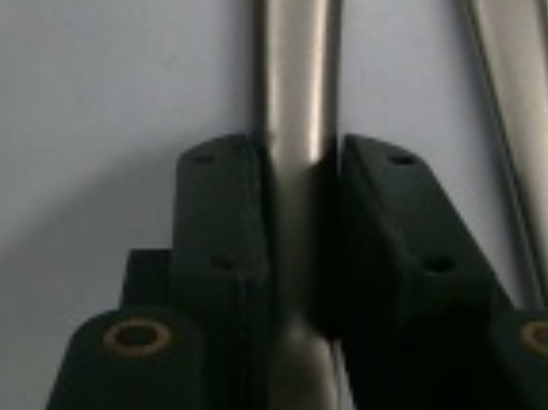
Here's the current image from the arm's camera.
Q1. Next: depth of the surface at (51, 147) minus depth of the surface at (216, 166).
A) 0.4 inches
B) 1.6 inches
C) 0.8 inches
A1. C

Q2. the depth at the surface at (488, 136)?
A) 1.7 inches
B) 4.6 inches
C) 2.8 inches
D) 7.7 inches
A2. B

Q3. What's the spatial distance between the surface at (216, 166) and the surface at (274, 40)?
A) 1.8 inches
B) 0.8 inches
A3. B

